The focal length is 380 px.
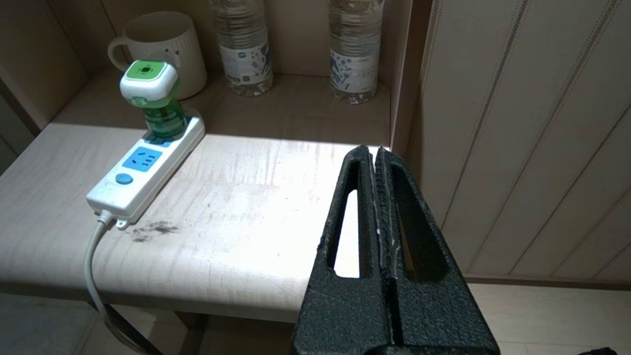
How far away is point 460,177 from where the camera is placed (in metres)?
0.739

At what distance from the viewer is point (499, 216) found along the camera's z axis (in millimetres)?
818

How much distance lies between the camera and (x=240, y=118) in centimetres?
54.5

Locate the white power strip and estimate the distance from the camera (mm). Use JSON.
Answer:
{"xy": [147, 167], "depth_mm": 455}

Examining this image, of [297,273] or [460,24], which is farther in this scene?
[460,24]

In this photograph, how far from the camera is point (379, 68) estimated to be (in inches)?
21.44

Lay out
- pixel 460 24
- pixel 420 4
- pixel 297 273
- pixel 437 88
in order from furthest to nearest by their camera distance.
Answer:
pixel 437 88 → pixel 460 24 → pixel 297 273 → pixel 420 4

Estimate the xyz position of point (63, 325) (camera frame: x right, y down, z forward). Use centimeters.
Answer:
(-70.7, 41.6, 111.9)

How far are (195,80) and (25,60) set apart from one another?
201 mm

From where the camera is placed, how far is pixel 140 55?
494 millimetres

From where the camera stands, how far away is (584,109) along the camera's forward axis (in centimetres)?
58.1

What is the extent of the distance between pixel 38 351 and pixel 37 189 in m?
0.863

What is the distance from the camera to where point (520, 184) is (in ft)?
2.400

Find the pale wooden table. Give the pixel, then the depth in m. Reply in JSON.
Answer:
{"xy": [237, 222], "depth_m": 0.435}

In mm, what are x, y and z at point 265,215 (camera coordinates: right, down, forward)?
(-56, 43, 439)

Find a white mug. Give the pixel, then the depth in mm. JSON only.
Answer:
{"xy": [163, 49], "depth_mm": 483}

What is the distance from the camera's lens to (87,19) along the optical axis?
0.578m

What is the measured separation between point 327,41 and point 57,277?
0.434m

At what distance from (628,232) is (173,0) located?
998 mm

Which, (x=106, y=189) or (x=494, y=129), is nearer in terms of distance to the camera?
(x=106, y=189)
